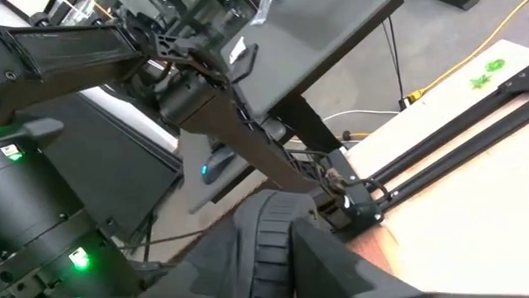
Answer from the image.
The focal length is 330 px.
Give me the fingertip distance to the ribbed slide strap at <269, 257>. Report lengths in millimetres. Roughly is fine. Digits only. 14
